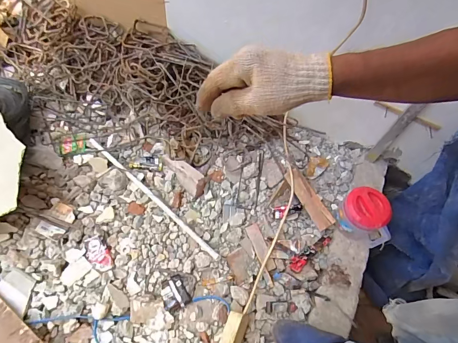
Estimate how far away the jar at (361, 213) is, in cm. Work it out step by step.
Edge pixels: (370, 187), (370, 248)
Actual span ≈ 20.0 cm
Span in pixels = 248 - 187 = 61 px
Focal length ≈ 320 px
Distance from the camera = focal length * actual span / span in pixels = 320 * 20.0 / 61 = 104.9 cm
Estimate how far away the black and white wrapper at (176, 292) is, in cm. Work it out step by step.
Edge pixels: (166, 279), (181, 308)
Actual span ≈ 9.4 cm
Span in pixels = sqrt((181 - 166)^2 + (308 - 279)^2) = 33 px
Distance from the camera = focal length * actual span / span in pixels = 320 * 9.4 / 33 = 91.2 cm
